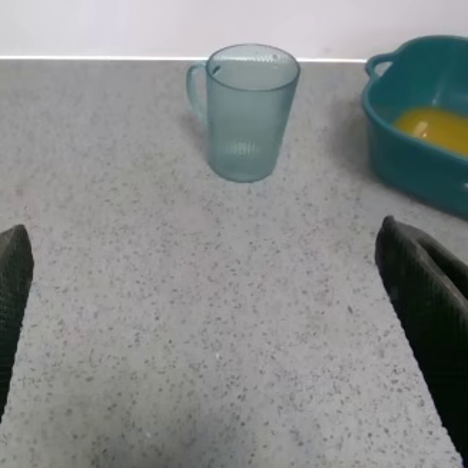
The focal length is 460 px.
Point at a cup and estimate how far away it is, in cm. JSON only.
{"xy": [251, 110], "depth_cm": 40.3}
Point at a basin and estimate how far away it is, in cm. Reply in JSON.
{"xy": [451, 158], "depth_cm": 36.9}
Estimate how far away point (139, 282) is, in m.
0.397
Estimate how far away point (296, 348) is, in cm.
35.3
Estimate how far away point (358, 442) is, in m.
0.308
